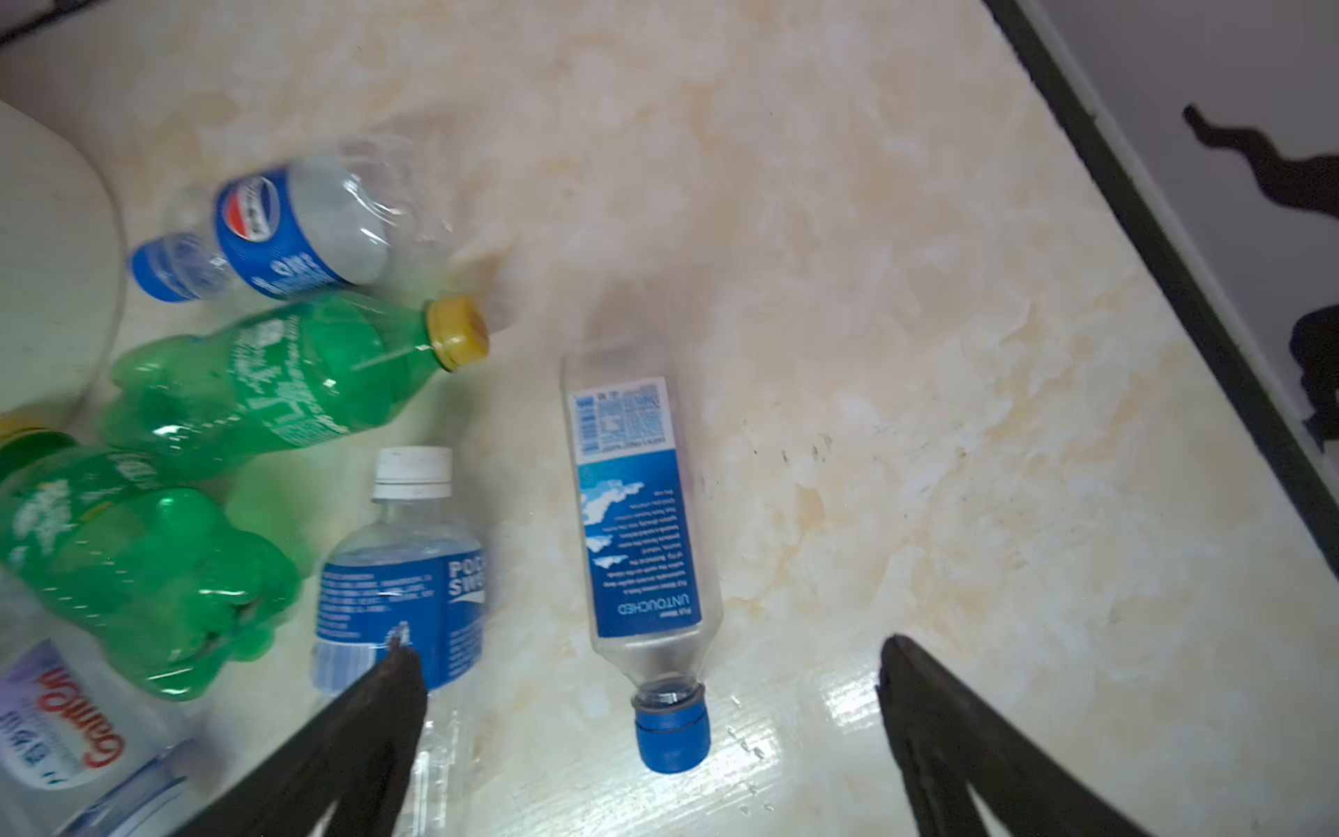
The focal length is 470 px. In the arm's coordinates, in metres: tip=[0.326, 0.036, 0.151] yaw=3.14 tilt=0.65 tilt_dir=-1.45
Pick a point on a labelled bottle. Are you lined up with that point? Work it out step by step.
Labelled bottle: pixel (653, 588)
Where the gripper would land, going straight down: (666, 582)
Gap right in the image ≈ -0.005 m
Gap up in the image ≈ -0.002 m
Image right, in the arm's axes = (cos(yaw), sin(yaw)) = (cos(3.14), sin(3.14)) = (-1.000, 0.002)
Image up, in the arm's axes = (-sin(yaw), cos(yaw)) = (-0.002, -1.000)
Move = gap right · image right + gap up · image up = -0.005 · (-1.000, 0.002) + (-0.002) · (-0.002, -1.000) = (0.005, 0.002) m
Target = tip + move = (0.326, 0.036) + (0.005, 0.002) = (0.331, 0.038) m
Length of the move = √(0.005² + 0.002²) = 0.005 m
Lined up (within 0.02 m)? 0.005 < 0.02, so yes
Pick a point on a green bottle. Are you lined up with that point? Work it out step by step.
Green bottle: pixel (314, 370)
Where the gripper would land, going straight down: (666, 582)
Gap right in the image ≈ -0.143 m
Gap up in the image ≈ 0.078 m
Image right, in the arm's axes = (cos(yaw), sin(yaw)) = (cos(3.14), sin(3.14)) = (-1.000, 0.002)
Image up, in the arm's axes = (-sin(yaw), cos(yaw)) = (-0.002, -1.000)
Move = gap right · image right + gap up · image up = -0.143 · (-1.000, 0.002) + 0.078 · (-0.002, -1.000) = (0.143, -0.078) m
Target = tip + move = (0.326, 0.036) + (0.143, -0.078) = (0.469, -0.042) m
Length of the move = √(0.143² + (-0.078)²) = 0.163 m
Lined up (within 0.02 m)? 0.163 ≥ 0.02, so no
